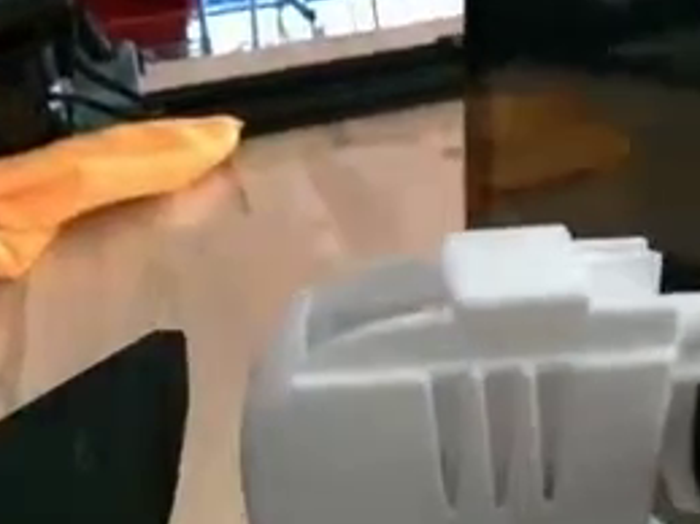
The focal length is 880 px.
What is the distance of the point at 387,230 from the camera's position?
50.4cm

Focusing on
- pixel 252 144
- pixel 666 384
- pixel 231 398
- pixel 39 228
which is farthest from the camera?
pixel 252 144

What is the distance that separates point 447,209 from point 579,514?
0.438m

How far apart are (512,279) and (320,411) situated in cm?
2.3

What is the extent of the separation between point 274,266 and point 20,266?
0.142 meters

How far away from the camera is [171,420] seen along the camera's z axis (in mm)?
100

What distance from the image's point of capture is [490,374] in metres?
0.083

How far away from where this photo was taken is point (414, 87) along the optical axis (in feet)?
2.132

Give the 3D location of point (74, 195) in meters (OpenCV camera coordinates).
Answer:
(-0.164, -0.040, 0.522)

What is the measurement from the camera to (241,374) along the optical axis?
0.409 meters

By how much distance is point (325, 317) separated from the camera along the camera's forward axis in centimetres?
9.1

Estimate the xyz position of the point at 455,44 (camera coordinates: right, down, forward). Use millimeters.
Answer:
(86, -178, 707)

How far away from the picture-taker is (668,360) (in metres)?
0.083

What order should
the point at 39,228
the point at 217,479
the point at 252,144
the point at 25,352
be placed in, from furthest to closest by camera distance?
the point at 252,144 > the point at 39,228 > the point at 25,352 > the point at 217,479

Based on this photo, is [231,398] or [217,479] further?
[231,398]

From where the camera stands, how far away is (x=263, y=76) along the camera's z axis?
68.6 centimetres

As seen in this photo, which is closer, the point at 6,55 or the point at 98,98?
the point at 6,55

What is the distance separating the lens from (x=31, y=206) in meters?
0.516

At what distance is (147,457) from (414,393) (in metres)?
0.030

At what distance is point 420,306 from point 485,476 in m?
0.018

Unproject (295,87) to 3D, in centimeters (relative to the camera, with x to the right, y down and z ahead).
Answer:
(-4.1, -13.3, 66.3)

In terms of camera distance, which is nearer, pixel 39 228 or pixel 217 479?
pixel 217 479
